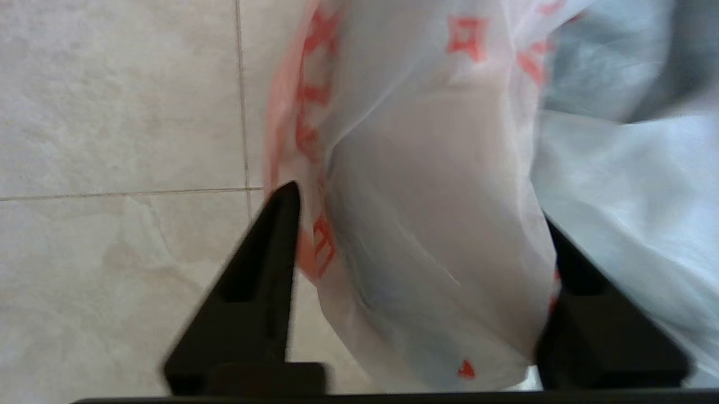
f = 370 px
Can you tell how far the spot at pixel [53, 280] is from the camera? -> That's 13.2 inches.
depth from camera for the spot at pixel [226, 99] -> 13.1 inches or so.
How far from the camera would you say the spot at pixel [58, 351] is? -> Depth: 13.9 inches.
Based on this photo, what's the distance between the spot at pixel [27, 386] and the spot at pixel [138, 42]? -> approx 13.6 inches
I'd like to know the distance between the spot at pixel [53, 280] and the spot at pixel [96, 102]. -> Estimated: 6.7 inches.
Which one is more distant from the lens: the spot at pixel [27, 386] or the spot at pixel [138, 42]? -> That would be the spot at pixel [27, 386].
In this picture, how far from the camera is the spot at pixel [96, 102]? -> Approximately 12.0 inches.
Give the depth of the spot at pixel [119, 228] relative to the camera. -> Close to 13.3 inches.
